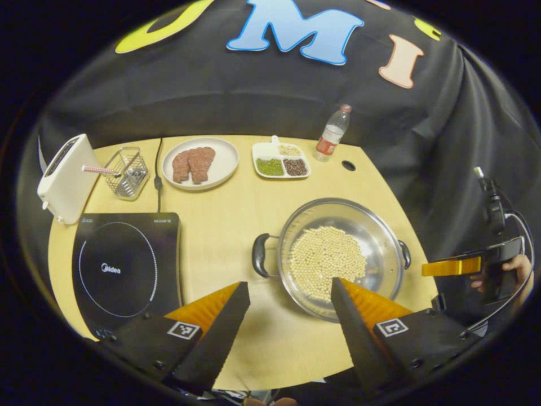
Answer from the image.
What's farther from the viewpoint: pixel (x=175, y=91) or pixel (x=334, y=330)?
Pixel (x=175, y=91).
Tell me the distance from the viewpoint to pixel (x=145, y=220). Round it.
28 cm.
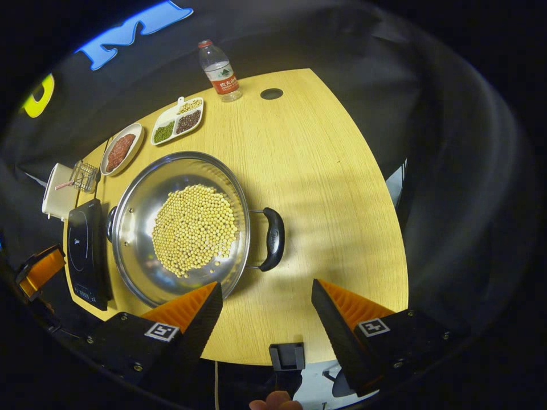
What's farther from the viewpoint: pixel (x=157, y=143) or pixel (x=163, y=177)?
Pixel (x=157, y=143).
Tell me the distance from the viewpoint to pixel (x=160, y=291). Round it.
24 cm.
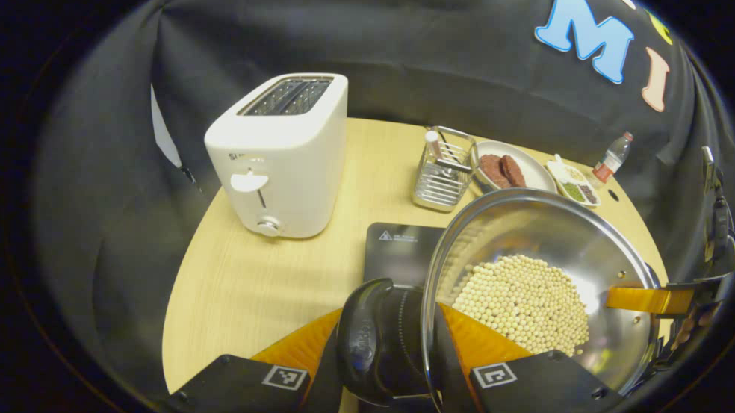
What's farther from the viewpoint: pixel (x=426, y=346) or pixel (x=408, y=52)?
Pixel (x=408, y=52).
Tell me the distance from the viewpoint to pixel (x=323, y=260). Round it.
30 cm.
